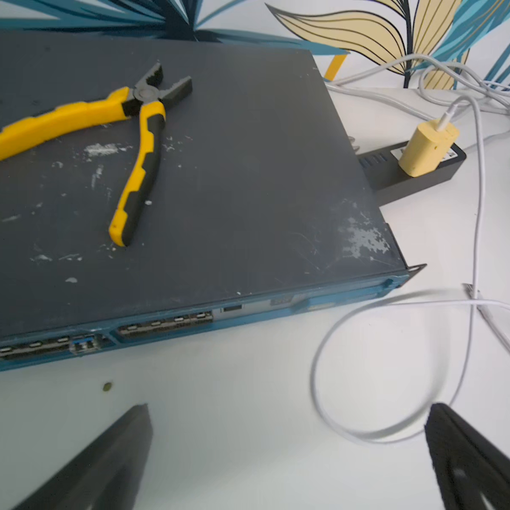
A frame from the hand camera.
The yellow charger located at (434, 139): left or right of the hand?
right
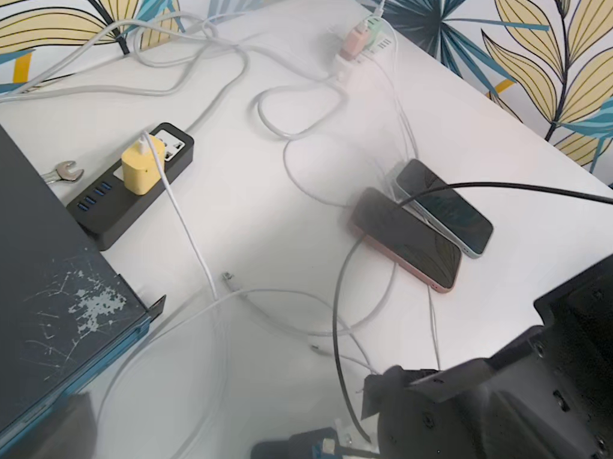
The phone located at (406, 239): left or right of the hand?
right
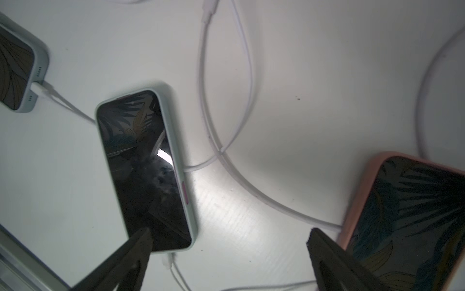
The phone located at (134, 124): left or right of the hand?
left
